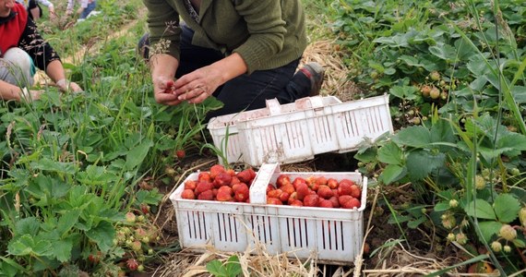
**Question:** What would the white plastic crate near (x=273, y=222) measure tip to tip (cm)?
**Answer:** 36.4 cm.

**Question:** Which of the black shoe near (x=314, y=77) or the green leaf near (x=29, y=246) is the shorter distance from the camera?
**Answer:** The green leaf.

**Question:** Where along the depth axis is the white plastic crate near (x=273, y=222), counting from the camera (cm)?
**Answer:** 162.2 cm.

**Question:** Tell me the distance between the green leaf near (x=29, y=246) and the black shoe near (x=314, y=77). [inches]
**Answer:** 45.4 in.

